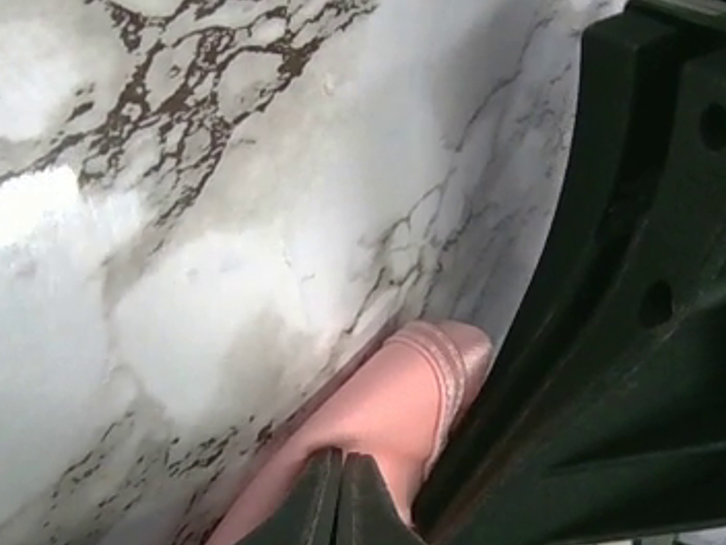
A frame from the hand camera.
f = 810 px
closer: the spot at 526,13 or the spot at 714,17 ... the spot at 714,17
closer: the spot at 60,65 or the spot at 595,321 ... the spot at 60,65
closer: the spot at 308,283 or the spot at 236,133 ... the spot at 236,133
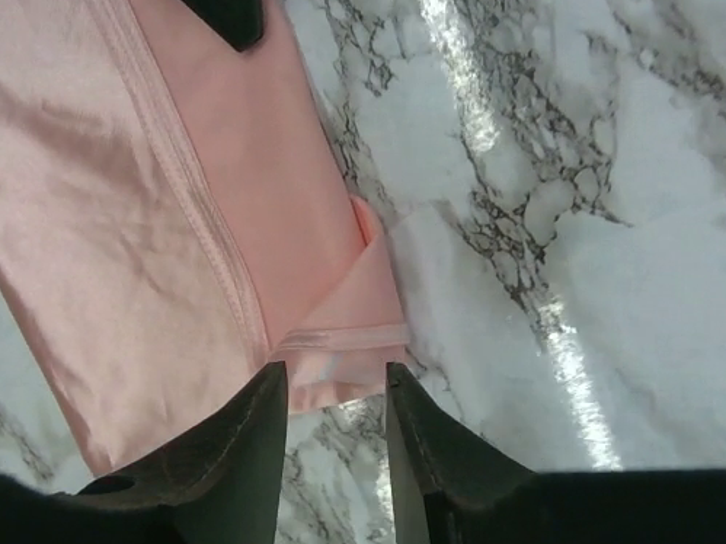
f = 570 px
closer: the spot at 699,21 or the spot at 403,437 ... the spot at 403,437
